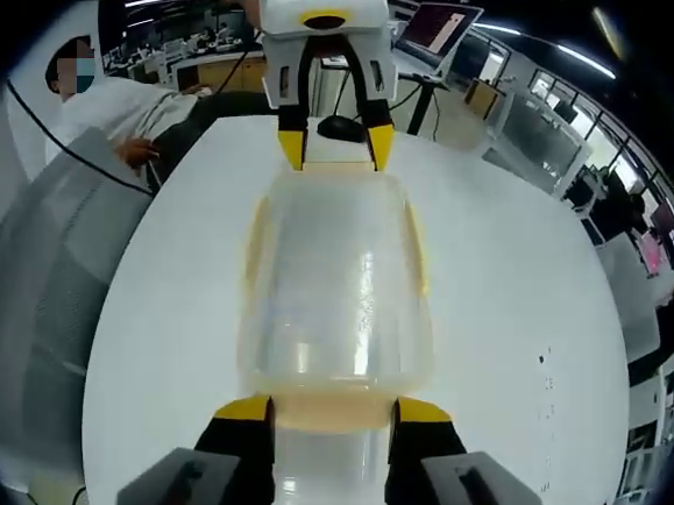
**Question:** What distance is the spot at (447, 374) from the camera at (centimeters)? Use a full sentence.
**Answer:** Looking through the camera, the spot at (447, 374) is about 21.6 centimeters away.

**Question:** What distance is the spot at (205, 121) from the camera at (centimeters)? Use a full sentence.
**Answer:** Looking through the camera, the spot at (205, 121) is about 68.6 centimeters away.

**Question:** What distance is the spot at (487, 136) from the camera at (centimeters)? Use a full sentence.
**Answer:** Looking through the camera, the spot at (487, 136) is about 96.6 centimeters away.

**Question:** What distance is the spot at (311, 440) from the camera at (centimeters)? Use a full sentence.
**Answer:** Looking through the camera, the spot at (311, 440) is about 16.5 centimeters away.

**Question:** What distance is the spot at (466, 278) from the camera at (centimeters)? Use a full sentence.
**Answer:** Looking through the camera, the spot at (466, 278) is about 29.2 centimeters away.

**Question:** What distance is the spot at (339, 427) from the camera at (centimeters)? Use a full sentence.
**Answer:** Looking through the camera, the spot at (339, 427) is about 10.0 centimeters away.

